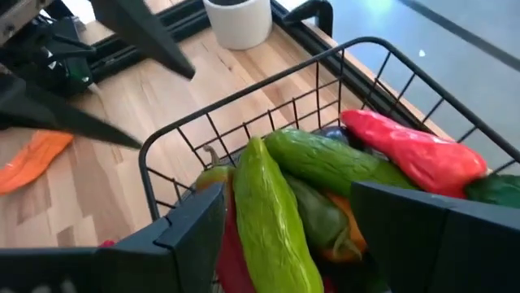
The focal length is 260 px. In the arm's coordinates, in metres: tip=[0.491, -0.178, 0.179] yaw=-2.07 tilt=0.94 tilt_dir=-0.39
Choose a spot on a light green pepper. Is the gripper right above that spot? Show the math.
Light green pepper: pixel (272, 220)
Going straight down, the gripper lands at: (298, 236)
Error right in the picture ≈ -0.016 m
Error up in the picture ≈ 0.011 m
Picture right, in the arm's axes = (cos(yaw), sin(yaw)) = (cos(-2.07), sin(-2.07)) = (-0.479, -0.878)
Picture up, in the arm's axes = (-sin(yaw), cos(yaw)) = (0.878, -0.479)
Move = error right × picture right + error up × picture up = -0.016 × (-0.479, -0.878) + 0.011 × (0.878, -0.479) = (0.017, 0.009) m
Goal = tip + move = (0.491, -0.178) + (0.017, 0.009) = (0.508, -0.169) m
Length of the move = √(0.017² + 0.009²) = 0.019 m
Lined up (within 0.02 m)? 0.019 < 0.02, so yes
